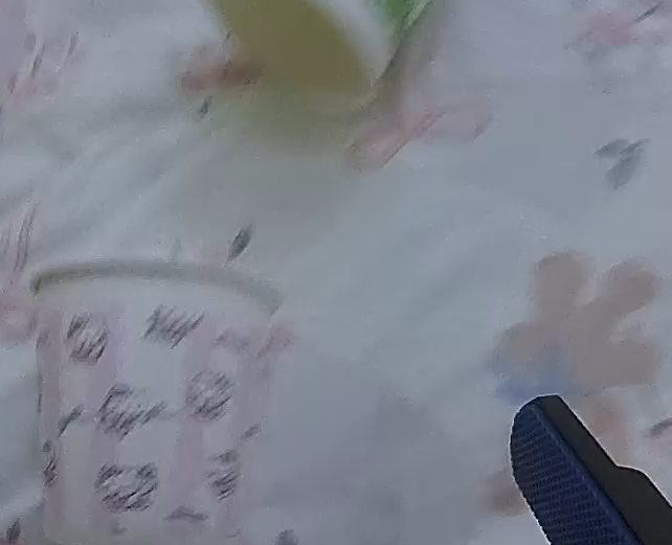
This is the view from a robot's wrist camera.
(1) The spot at pixel x=184, y=138 from the spot at pixel x=387, y=435, distance?
1: 0.13 meters 2: 0.18 meters
Solution: 1: 0.13 meters
(2) For this image, determine the depth of the spot at pixel x=184, y=138.
1: 0.05 meters 2: 0.23 meters 3: 0.49 meters 4: 0.11 meters
Solution: 2: 0.23 meters
(3) Checking: how far is the spot at pixel x=377, y=356 from my camera right now?
1: 0.19 meters 2: 0.33 meters
Solution: 1: 0.19 meters
(4) In this picture, how far from the camera is the spot at pixel x=662, y=209?
1: 0.40 meters 2: 0.19 meters 3: 0.27 meters
Solution: 2: 0.19 meters
(5) How far does the camera sit from the spot at pixel x=199, y=199?
1: 0.22 meters 2: 0.37 meters
Solution: 1: 0.22 meters
(6) So how far is the spot at pixel x=662, y=209 from the spot at pixel x=199, y=199?
1: 0.25 meters 2: 0.16 meters
Solution: 2: 0.16 meters
(7) How far apart are the spot at pixel x=457, y=516 and the spot at pixel x=377, y=356 in real space, point to point?
1: 0.11 meters 2: 0.05 meters
Solution: 2: 0.05 meters
